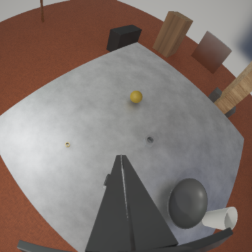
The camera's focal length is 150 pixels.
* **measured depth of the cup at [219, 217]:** 12 in.
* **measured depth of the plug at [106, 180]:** 14 in.
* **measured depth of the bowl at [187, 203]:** 15 in.
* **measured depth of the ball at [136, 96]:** 18 in.
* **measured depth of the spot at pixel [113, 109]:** 18 in.
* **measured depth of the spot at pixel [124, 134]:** 17 in.
